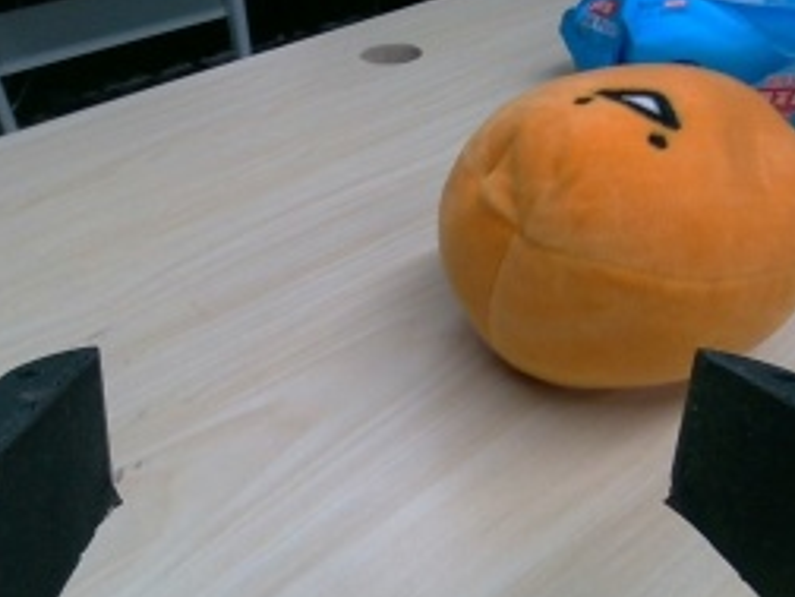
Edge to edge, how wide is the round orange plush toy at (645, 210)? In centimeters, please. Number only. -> 11.1
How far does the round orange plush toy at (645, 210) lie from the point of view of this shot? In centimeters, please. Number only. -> 19.5
